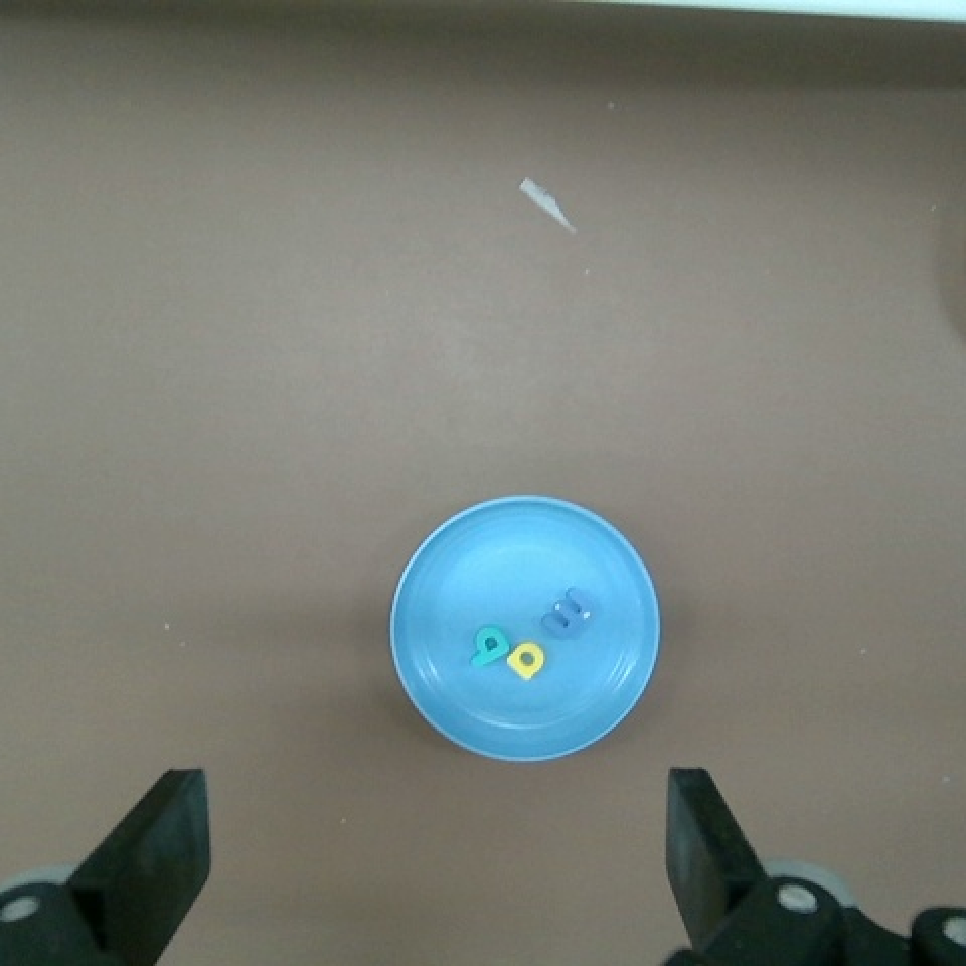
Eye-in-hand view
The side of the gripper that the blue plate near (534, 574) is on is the right.
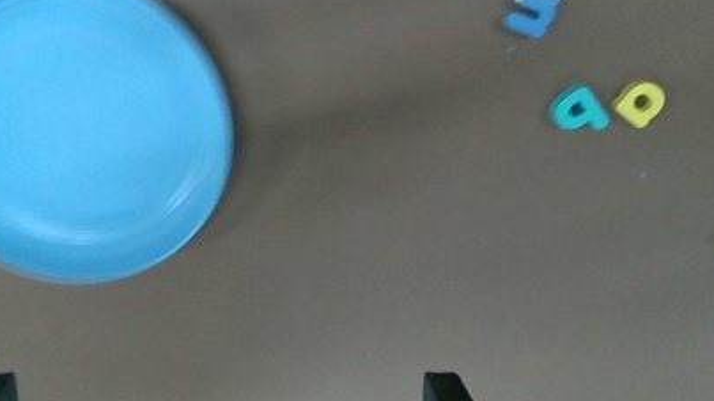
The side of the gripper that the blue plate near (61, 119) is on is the left.
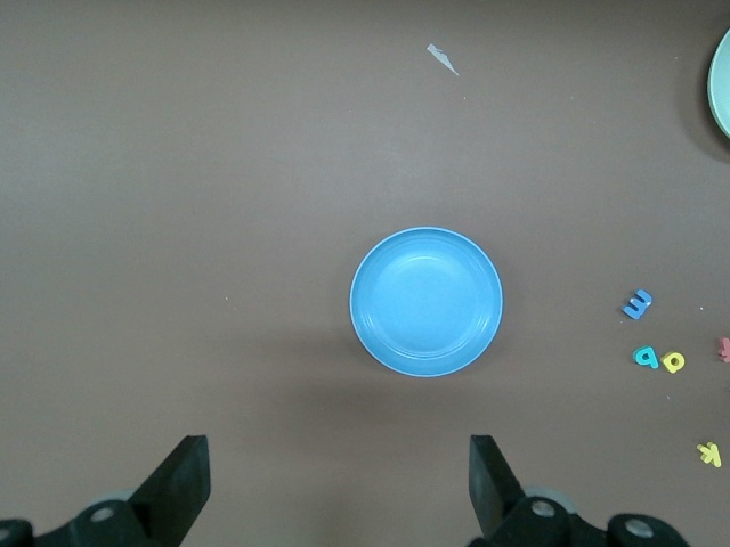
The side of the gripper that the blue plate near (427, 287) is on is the right.
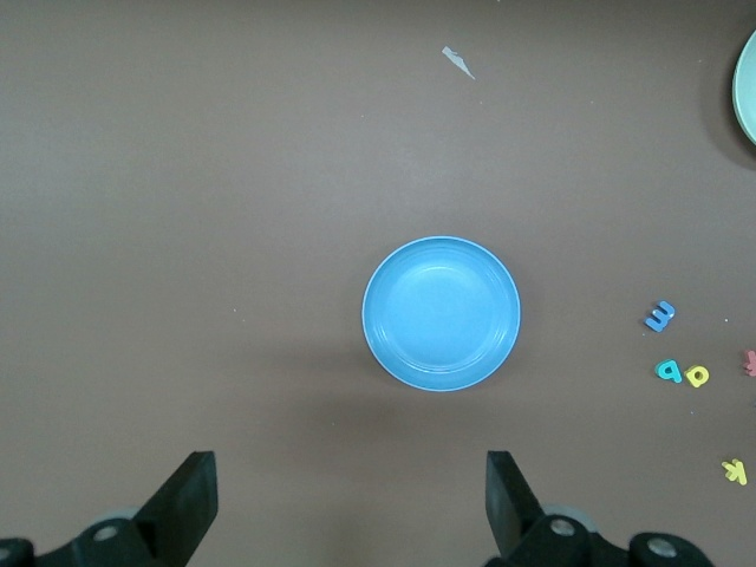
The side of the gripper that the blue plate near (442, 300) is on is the right.
